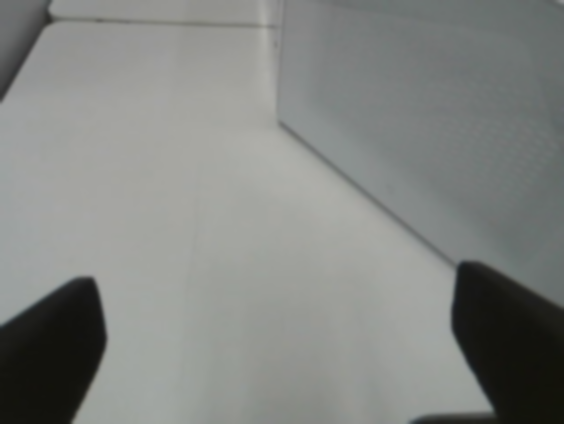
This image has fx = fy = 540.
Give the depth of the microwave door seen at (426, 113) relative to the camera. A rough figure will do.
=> The depth is 15 in.
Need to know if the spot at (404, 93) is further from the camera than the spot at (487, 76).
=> yes
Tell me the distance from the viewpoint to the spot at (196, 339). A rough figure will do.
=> It's 14 in away.
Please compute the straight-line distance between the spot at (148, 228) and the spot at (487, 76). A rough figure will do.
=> Best guess: 11 in.
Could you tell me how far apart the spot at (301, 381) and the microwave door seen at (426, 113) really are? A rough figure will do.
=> roughly 8 in
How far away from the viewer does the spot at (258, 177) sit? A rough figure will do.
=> Maybe 19 in.
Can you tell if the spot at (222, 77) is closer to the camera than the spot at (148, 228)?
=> no
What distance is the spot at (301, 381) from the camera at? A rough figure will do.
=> The spot at (301, 381) sits about 13 in away.
